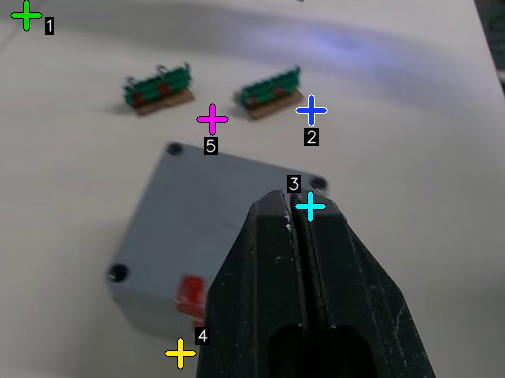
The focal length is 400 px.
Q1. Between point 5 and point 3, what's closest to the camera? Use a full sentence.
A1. Measured from the camera, the closer of point 5 and point 3 is point 3.

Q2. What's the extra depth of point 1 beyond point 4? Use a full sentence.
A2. Behind point 4, at a greater camera distance, sits point 1, by 5.9 inches.

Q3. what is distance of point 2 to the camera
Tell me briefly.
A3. The depth at point 2 is 11.8 inches.

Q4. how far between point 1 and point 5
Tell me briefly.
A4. From point 1 to point 5 it is 8.2 inches.

